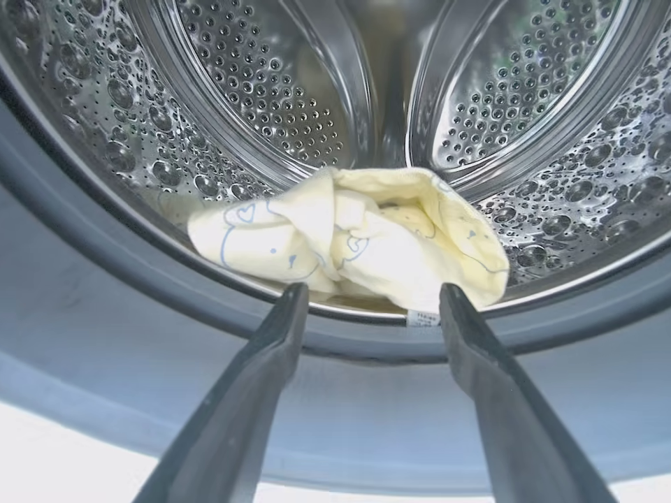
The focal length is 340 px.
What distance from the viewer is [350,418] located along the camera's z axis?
143 millimetres

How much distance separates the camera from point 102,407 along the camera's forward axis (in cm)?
12.2

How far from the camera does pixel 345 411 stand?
146 mm

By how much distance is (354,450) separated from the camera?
135mm

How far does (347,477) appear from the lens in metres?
0.133

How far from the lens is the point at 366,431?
5.50 inches
